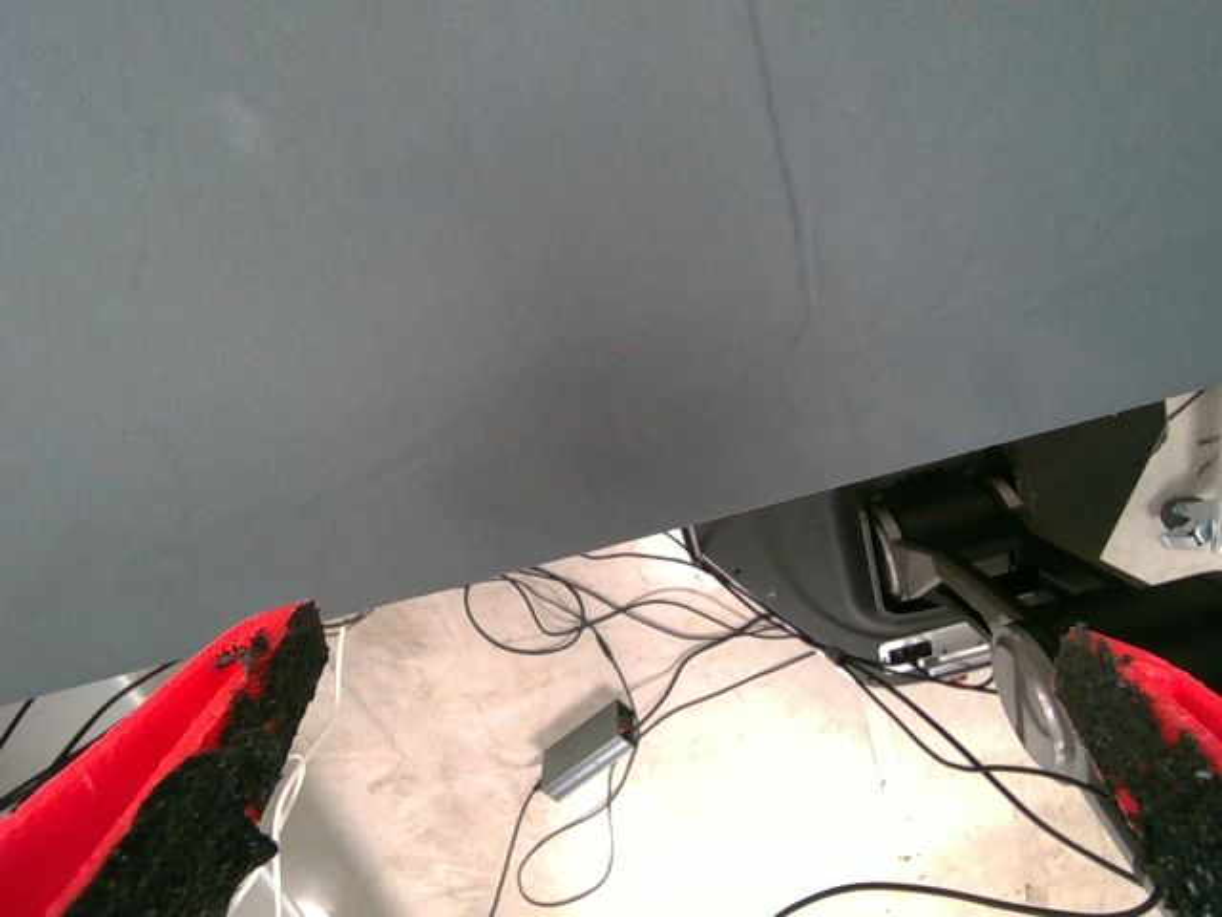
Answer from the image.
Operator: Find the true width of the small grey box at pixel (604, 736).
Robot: 10.5 centimeters
